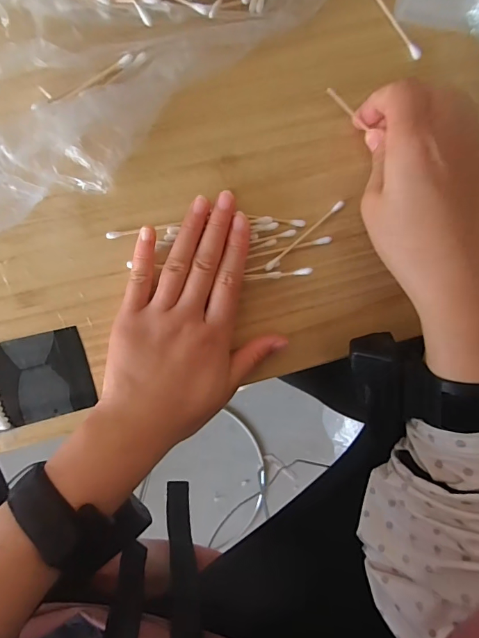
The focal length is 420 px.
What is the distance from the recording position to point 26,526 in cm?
22.6

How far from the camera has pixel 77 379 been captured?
29.3cm

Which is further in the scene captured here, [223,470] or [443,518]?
[223,470]

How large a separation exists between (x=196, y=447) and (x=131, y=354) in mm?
649

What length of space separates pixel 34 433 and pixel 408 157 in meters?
0.30

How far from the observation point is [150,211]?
287 mm

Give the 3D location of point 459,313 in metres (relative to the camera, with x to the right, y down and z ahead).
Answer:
(0.117, -0.003, 0.228)

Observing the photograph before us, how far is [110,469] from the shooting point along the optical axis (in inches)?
9.61

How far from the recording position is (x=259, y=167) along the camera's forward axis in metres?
0.29

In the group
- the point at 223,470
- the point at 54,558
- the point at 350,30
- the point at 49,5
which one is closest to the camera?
the point at 54,558

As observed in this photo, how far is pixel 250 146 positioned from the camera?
28.4 cm

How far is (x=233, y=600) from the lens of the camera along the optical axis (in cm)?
40.4

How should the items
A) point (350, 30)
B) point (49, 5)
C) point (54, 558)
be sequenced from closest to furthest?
point (54, 558)
point (49, 5)
point (350, 30)

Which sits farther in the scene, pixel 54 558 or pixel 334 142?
pixel 334 142

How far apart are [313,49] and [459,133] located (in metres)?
0.11

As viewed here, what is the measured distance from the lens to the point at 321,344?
1.005 ft

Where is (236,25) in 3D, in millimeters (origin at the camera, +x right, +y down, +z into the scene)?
(-2, -187, 263)

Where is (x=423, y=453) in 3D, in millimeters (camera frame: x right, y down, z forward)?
(113, 83, 264)

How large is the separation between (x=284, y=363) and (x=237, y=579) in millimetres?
245

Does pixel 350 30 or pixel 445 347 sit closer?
pixel 445 347

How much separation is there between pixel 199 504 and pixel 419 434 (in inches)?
27.99

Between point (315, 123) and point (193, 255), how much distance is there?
12.4 cm

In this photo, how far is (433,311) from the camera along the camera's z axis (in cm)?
23.7
